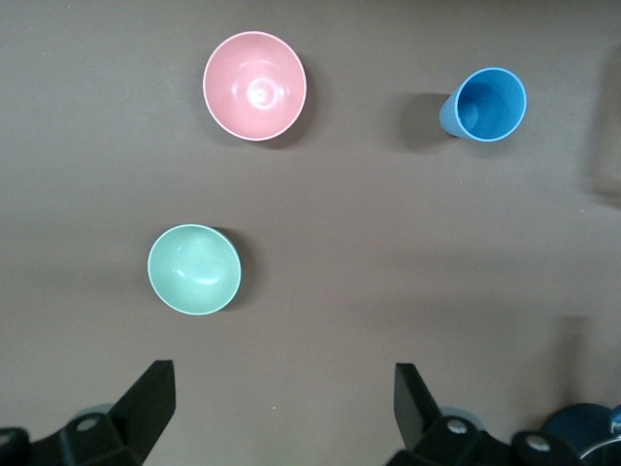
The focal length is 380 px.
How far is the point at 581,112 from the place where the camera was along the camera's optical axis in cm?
53.0

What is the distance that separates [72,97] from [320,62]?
367 mm

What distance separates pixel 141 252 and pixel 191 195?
0.125 metres

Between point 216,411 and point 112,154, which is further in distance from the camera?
point 216,411

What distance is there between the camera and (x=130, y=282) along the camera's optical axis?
0.600 m

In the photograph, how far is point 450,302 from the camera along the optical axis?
590 mm

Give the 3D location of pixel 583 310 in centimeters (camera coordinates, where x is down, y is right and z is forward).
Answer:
(11.9, 42.7, 58.6)

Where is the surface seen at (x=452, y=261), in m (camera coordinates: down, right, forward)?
(0.042, 0.215, 0.577)

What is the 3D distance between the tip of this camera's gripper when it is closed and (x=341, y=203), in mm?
418

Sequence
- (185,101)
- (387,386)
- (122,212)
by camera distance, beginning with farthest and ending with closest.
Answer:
(387,386)
(122,212)
(185,101)

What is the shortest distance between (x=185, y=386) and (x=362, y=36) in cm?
61.5

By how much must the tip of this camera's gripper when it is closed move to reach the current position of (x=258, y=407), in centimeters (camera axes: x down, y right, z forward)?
(23.4, -8.2, 47.2)

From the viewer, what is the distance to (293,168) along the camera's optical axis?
55.7 cm

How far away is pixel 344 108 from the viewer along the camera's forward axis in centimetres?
53.8

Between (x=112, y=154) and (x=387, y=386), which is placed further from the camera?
(x=387, y=386)

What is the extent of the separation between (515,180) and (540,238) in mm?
99

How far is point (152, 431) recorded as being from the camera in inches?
5.10

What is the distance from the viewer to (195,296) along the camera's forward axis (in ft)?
1.881

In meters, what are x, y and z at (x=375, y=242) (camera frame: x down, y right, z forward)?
(0.012, 0.095, 0.575)

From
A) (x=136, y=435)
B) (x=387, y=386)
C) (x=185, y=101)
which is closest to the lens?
(x=136, y=435)

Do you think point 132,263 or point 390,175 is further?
point 132,263

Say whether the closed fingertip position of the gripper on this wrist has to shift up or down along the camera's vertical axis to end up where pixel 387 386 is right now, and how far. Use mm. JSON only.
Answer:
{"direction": "down", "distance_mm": 193}

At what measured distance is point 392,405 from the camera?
62.8 cm

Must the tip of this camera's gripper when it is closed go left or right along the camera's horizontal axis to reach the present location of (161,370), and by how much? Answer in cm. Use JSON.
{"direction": "left", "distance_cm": 4.5}

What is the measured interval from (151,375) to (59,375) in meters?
0.653

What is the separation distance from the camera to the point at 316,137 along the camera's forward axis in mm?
547

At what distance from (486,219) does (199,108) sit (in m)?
0.457
